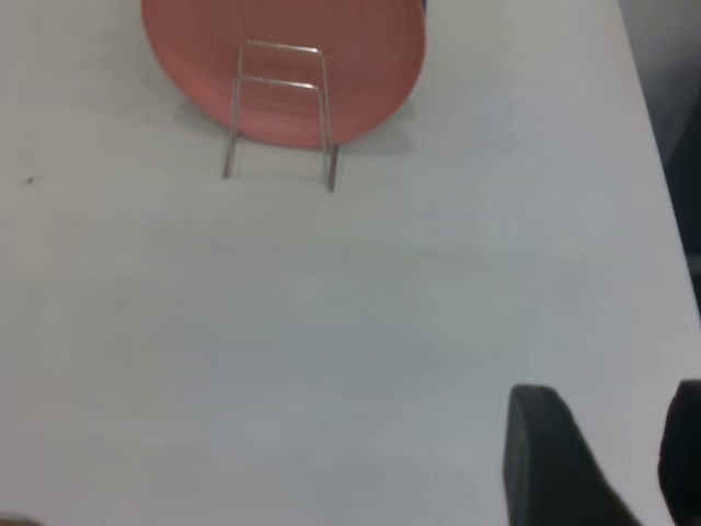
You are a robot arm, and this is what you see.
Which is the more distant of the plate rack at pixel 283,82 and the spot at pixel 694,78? the spot at pixel 694,78
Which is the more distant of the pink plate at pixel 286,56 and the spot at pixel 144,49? the spot at pixel 144,49
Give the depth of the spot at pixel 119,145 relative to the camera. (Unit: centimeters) 55 cm
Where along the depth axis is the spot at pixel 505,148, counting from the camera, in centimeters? 58 cm
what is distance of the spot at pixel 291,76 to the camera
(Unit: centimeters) 54 cm
